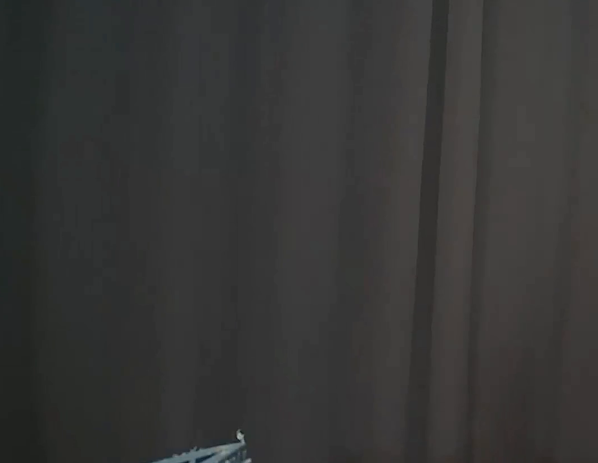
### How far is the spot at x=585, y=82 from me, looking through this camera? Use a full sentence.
The z-distance from the camera to the spot at x=585, y=82 is 37.9 inches.

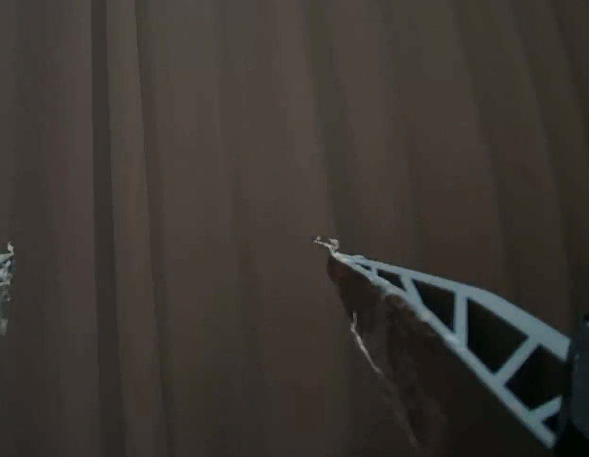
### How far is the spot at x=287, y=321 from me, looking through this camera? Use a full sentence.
The z-distance from the camera to the spot at x=287, y=321 is 37.3 inches.

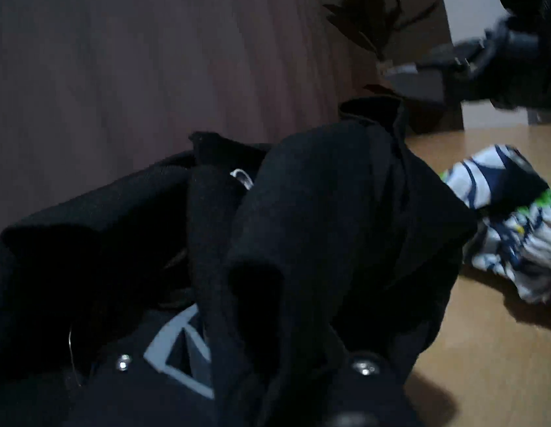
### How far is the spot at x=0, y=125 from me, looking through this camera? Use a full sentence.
The z-distance from the camera to the spot at x=0, y=125 is 27.0 inches.

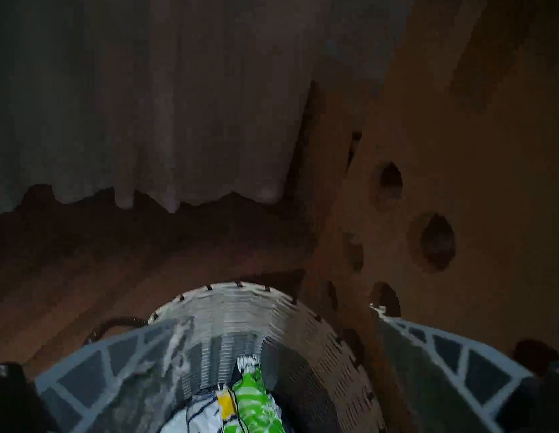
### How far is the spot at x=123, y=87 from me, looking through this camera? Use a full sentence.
The z-distance from the camera to the spot at x=123, y=87 is 31.8 inches.

